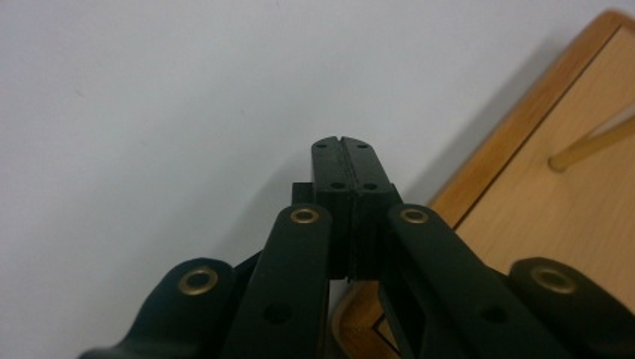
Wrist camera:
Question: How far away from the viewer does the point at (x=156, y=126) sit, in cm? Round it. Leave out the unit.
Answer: 13

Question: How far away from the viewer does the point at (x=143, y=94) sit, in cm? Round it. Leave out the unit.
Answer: 14

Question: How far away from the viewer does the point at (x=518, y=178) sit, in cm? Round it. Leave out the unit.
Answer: 10

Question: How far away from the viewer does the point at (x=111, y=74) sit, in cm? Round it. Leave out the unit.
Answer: 14

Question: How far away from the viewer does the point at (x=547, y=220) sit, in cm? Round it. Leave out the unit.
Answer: 10

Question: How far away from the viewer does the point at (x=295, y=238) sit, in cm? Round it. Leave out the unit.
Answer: 7

